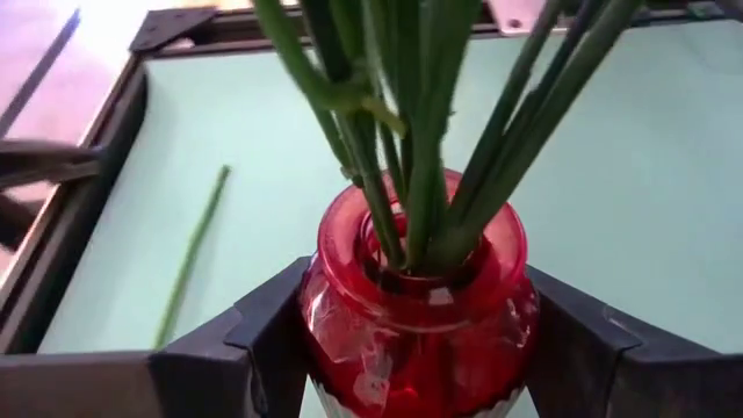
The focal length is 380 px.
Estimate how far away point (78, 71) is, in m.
1.76
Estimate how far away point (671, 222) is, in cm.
20.6
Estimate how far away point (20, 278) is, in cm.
19.6
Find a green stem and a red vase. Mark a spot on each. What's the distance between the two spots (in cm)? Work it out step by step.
Green stem: pixel (168, 321), depth ≈ 19.1 cm
Red vase: pixel (422, 341), depth ≈ 7.0 cm
Gap in the image plane ≈ 11.9 cm
Depth gap = 19.1 - 7.0 = 12.1 cm
Distance = sqrt(gap in the image plane^2 + depth gap^2) = sqrt(11.9^2 + 12.1^2) = 17.0 cm
